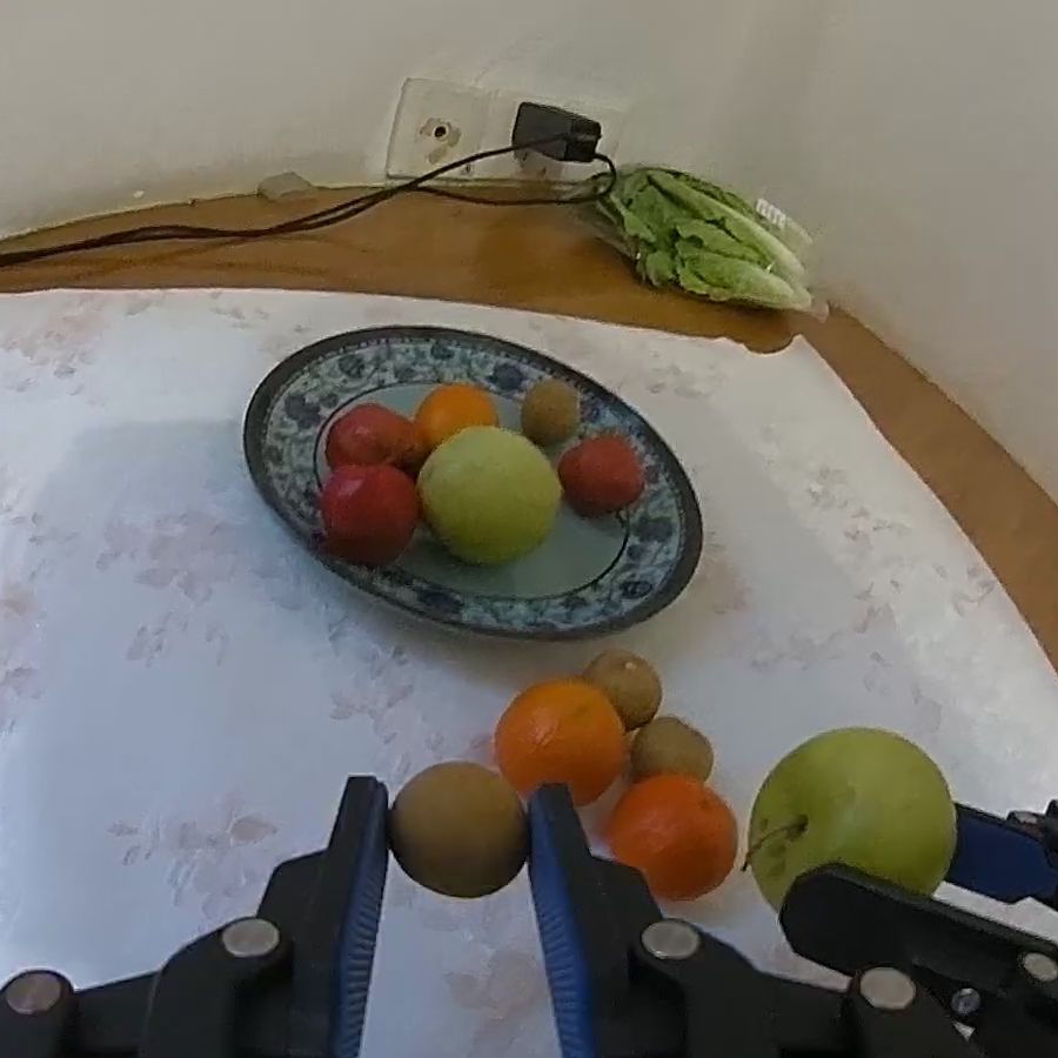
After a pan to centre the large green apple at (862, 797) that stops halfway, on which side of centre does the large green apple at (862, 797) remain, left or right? Right
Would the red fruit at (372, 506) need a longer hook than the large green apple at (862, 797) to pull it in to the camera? Yes
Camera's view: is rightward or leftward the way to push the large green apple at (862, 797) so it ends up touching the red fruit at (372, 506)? Leftward
